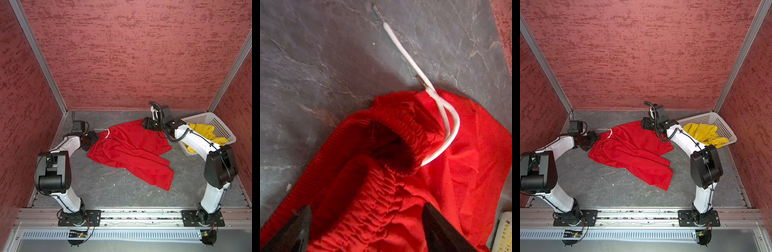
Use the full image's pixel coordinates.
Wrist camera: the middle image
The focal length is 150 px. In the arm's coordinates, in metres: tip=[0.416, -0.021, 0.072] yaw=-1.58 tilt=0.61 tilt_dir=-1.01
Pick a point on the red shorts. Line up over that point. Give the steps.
Red shorts: at (474, 145)
Where the gripper would land: (333, 173)
Offset right in the picture ≈ 0.224 m
Offset up in the picture ≈ 0.004 m
Picture right, in the arm's axes = (cos(yaw), sin(yaw)) = (cos(-1.58), sin(-1.58)) = (-0.009, -1.000)
Picture up, in the arm's axes = (-sin(yaw), cos(yaw)) = (1.000, -0.009)
Move = offset right · picture right + offset up · picture up = 0.224 · (-0.009, -1.000) + 0.004 · (1.000, -0.009) = (0.002, -0.224) m
New position = tip + move = (0.416, -0.021) + (0.002, -0.224) = (0.418, -0.245) m
Distance to move = √(0.002² + (-0.224)²) = 0.224 m
Lined up to begin with (within 0.02 m)? 0.224 ≥ 0.02, so no
